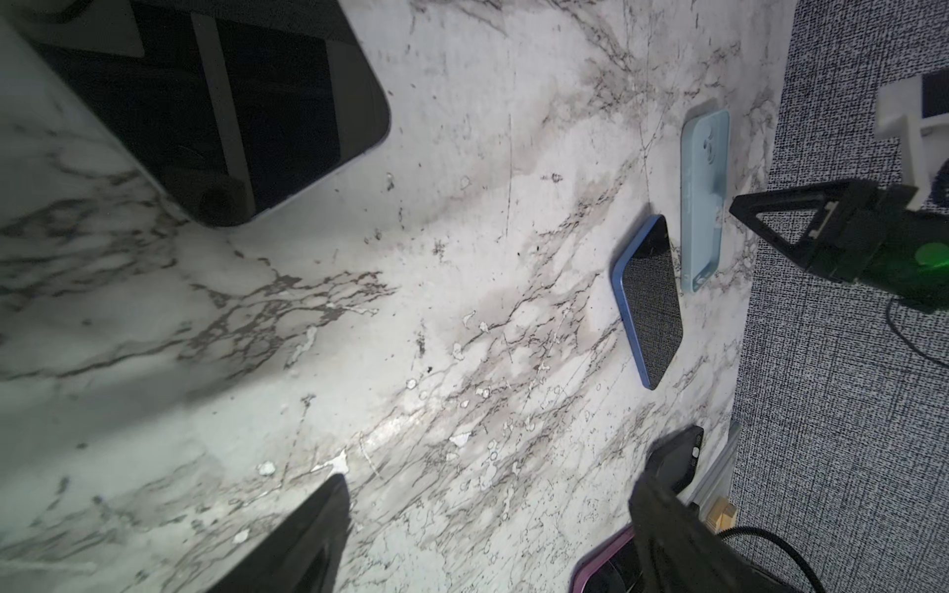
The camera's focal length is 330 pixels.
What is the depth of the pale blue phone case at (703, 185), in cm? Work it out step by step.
True size ~ 15.8 cm
Edge pixels: (699, 287), (706, 115)
Size in the image = sqrt((706 - 699)**2 + (287 - 115)**2) = 172 px
Distance = focal length * true size / size in the image = 330 * 15.8 / 172 = 30.3 cm
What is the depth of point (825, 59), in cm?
43.5
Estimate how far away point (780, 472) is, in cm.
58.3
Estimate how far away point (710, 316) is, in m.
0.398
